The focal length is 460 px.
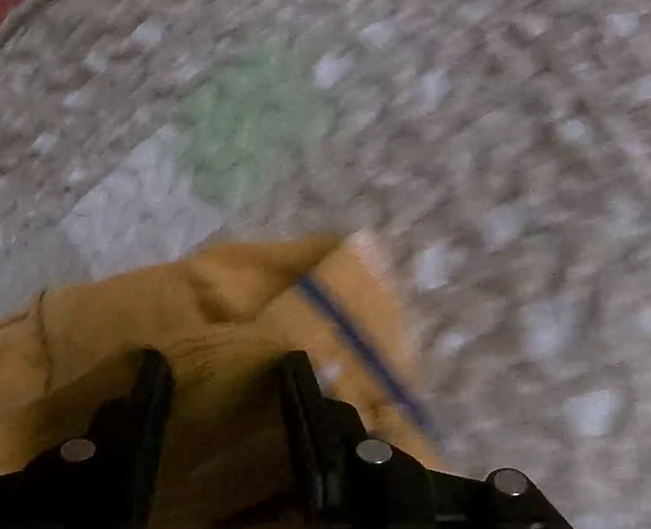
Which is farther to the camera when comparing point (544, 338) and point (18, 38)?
point (18, 38)

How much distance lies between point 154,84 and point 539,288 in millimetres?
191

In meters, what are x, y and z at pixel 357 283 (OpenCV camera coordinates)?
(0.010, 0.006, 0.141)

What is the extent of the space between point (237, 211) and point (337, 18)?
3.77 inches

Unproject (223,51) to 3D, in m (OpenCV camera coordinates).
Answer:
(-0.044, -0.099, 0.193)

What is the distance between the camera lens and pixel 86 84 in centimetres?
19.7

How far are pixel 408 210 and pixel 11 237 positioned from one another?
25.0cm

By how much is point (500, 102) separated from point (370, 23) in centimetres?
6.5

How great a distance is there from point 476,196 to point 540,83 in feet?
0.155

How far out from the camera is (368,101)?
0.170 metres

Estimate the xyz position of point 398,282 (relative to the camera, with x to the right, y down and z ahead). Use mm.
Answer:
(24, 6, 151)

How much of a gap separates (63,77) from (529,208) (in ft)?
0.718

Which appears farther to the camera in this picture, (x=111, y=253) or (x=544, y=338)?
(x=111, y=253)

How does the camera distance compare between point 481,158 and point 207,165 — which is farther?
point 207,165

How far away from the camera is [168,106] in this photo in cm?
20.9

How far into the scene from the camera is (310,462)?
8.1 centimetres

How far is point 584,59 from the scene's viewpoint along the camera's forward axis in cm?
13.4

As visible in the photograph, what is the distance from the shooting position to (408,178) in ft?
0.520

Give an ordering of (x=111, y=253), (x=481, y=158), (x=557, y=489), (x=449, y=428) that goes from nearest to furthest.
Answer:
(x=557, y=489)
(x=449, y=428)
(x=481, y=158)
(x=111, y=253)

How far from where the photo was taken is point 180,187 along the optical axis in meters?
0.215

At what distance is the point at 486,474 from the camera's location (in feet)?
0.367

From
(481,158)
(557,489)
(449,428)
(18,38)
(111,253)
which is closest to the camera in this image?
(557,489)

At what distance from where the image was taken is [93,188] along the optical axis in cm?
23.2
